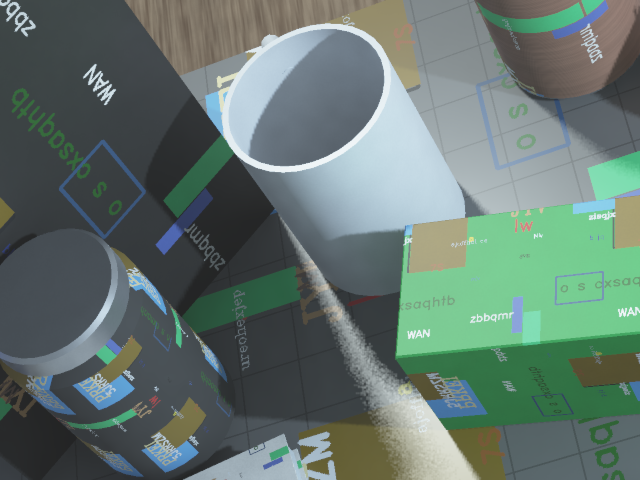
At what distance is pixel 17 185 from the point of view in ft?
2.453

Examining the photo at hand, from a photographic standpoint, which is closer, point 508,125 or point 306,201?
point 306,201

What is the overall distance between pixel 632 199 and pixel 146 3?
5.030 ft

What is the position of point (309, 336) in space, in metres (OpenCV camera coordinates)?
(-0.005, 0.047, 0.829)

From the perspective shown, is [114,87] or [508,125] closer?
[114,87]

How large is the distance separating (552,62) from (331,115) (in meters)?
0.110

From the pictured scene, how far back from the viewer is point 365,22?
3.033ft

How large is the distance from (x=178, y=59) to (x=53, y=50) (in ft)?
4.543

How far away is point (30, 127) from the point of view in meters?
0.738

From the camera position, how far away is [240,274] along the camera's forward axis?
0.865 meters

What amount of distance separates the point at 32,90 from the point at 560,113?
268mm

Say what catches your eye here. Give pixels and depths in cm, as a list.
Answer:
- jar (111, 357): 72.8 cm

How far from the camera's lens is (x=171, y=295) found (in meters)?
0.851

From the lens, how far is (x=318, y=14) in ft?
6.748

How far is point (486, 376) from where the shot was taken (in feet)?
2.378

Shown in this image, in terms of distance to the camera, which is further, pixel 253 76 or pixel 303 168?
pixel 253 76

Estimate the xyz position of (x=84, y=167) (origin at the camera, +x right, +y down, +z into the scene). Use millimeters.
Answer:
(-107, -33, 771)

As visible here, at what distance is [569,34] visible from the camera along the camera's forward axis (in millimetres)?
801
